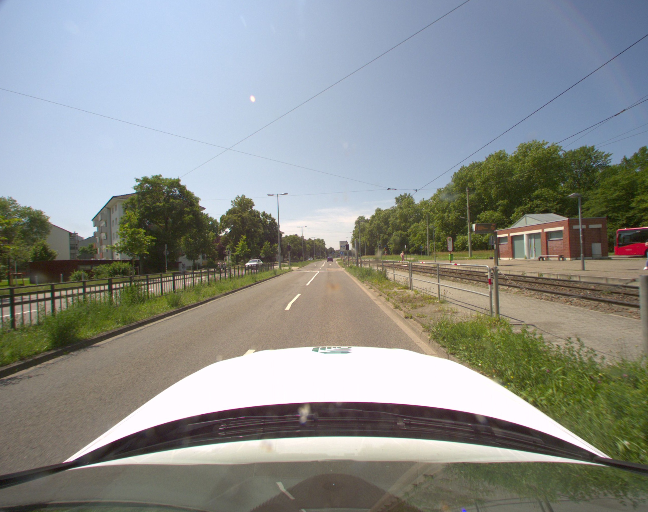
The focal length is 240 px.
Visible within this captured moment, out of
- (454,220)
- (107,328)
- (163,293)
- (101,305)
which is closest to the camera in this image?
(107,328)

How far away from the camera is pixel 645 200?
3260cm

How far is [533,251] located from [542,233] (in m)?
2.00

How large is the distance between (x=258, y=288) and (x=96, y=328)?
24.2ft

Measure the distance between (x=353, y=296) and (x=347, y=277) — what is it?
308 inches

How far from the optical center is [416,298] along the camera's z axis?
6.70 m

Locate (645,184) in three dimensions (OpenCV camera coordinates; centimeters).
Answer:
(4328, -939, 3315)

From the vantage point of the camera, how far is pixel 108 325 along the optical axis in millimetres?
5028

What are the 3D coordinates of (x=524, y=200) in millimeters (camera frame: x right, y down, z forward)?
(39647, -10816, 49137)

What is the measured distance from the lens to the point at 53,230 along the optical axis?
66.9 metres

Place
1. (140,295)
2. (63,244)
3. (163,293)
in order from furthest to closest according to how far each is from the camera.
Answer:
(63,244) > (163,293) > (140,295)

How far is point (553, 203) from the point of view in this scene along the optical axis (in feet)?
145

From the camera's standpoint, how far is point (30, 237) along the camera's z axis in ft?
184

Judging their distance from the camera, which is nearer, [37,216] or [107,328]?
[107,328]

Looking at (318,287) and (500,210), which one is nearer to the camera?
(318,287)

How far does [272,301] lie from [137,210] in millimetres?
31354

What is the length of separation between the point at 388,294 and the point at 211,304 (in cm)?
581

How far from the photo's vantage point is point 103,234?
5458cm

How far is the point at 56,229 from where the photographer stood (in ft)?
221

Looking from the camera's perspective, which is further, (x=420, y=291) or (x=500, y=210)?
(x=500, y=210)

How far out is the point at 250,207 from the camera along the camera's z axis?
62652mm

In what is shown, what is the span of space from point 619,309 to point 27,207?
309 ft

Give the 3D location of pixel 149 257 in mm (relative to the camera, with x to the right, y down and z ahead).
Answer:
(-22317, 370, 30202)
